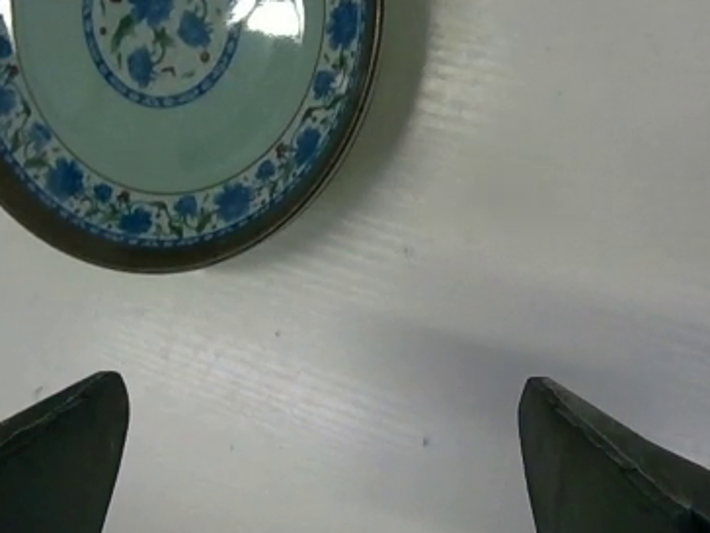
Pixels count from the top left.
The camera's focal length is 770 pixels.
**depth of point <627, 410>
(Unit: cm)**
23.0

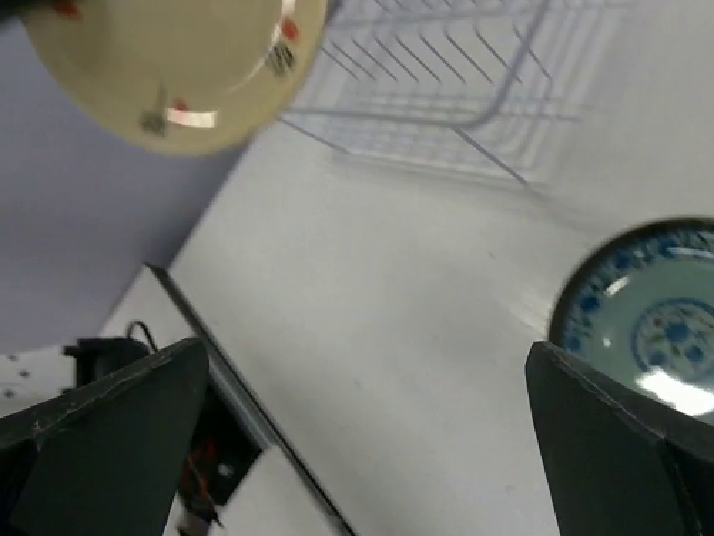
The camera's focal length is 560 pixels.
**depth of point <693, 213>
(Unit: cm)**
36.0

